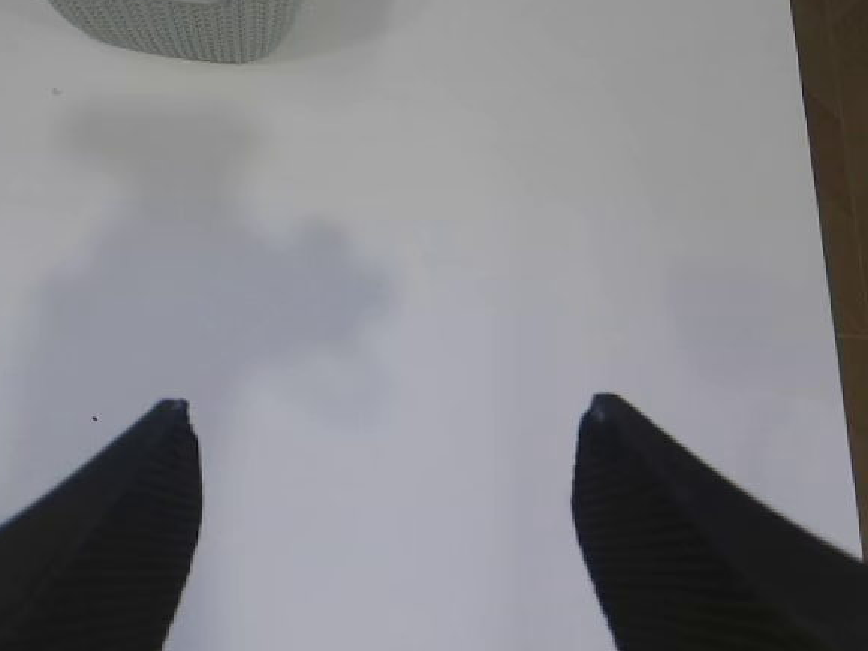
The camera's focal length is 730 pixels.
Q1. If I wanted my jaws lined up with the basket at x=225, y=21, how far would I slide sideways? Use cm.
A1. left 7.4 cm

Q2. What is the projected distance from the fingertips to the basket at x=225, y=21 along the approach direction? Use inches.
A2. roughly 11.3 in

